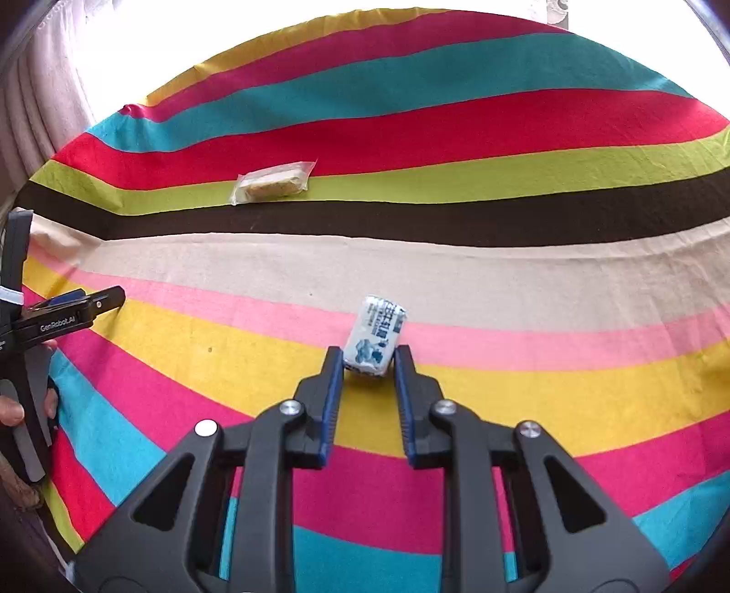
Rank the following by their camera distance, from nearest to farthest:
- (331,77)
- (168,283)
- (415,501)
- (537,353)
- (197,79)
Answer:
(415,501)
(537,353)
(168,283)
(331,77)
(197,79)

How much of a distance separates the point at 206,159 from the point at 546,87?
0.418m

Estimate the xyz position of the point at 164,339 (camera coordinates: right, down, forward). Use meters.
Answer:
(-0.164, 0.041, 0.178)

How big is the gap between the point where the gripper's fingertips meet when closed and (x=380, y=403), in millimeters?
27

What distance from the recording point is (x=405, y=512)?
0.332 feet

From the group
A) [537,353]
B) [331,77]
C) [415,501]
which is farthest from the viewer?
[331,77]

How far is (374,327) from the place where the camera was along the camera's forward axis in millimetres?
126

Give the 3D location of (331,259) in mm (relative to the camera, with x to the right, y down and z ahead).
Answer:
(-29, -22, 212)

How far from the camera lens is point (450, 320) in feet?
0.549

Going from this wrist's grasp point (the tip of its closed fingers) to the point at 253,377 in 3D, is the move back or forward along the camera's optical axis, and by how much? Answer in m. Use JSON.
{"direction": "forward", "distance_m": 0.026}

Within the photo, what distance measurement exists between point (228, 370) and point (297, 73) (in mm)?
315

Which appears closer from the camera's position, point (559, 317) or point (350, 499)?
point (350, 499)

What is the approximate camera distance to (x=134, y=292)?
8.55 inches

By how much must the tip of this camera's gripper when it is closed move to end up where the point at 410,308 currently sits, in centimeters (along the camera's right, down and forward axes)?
(2.5, -2.3, 4.7)

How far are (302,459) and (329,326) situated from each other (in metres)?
0.108

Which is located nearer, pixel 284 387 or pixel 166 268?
pixel 284 387

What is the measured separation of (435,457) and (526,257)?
0.553 ft

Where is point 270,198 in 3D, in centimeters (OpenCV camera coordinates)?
(-10.3, -9.3, 27.0)

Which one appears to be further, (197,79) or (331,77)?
(197,79)

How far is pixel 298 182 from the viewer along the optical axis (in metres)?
0.257

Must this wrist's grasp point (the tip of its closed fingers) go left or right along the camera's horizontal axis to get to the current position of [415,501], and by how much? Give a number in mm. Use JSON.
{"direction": "right", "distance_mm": 21}

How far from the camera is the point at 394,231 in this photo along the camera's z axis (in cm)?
22.5

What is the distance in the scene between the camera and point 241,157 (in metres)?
0.304

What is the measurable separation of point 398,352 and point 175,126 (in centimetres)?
47.2

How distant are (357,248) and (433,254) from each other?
5.8cm

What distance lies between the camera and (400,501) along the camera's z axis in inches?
4.14

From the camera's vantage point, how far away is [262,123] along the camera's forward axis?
11.31 inches
